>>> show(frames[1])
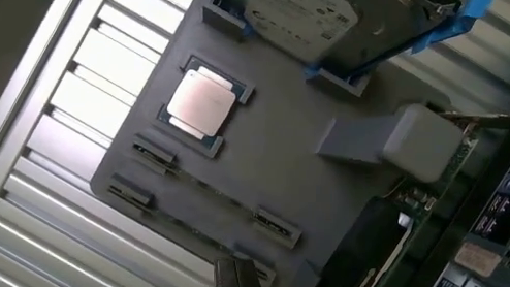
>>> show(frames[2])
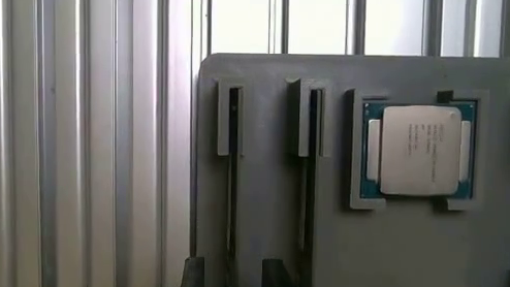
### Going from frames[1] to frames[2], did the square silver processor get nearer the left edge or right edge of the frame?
right edge

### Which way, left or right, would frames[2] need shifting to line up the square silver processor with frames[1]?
left

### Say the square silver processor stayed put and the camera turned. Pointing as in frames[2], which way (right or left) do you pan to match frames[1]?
right

